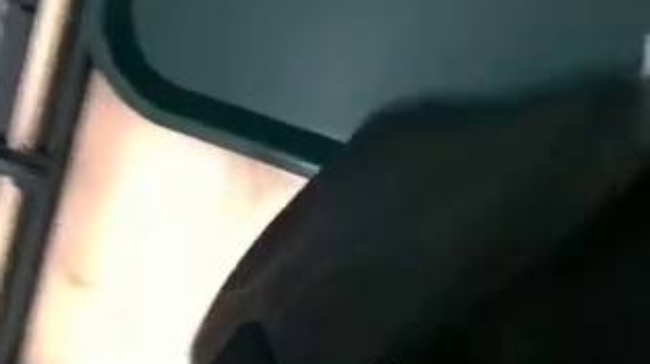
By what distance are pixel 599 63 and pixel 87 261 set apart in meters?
0.305

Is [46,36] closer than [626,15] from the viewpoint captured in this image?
No

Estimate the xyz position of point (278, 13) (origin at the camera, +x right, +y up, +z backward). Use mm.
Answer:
(-27, 91, -375)

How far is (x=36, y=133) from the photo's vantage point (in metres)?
0.394

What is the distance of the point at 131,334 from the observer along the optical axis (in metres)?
0.405

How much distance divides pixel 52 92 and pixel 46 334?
0.522 ft

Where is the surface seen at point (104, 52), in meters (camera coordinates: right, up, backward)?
(-0.126, 0.074, -0.376)

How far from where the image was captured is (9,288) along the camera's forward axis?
40.5 centimetres

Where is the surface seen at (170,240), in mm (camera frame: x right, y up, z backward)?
(-94, -36, -397)

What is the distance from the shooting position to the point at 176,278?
1.304ft

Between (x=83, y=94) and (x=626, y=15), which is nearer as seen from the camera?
(x=626, y=15)

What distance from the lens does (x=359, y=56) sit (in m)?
0.368

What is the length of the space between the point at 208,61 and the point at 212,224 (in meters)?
0.094

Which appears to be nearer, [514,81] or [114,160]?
[514,81]

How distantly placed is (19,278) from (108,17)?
17.2 cm

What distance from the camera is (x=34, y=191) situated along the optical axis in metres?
0.384

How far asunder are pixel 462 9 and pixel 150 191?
0.200 metres

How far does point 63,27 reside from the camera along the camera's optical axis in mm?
392

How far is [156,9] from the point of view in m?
0.385

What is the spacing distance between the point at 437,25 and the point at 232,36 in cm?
11.0

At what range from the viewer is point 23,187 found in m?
0.384
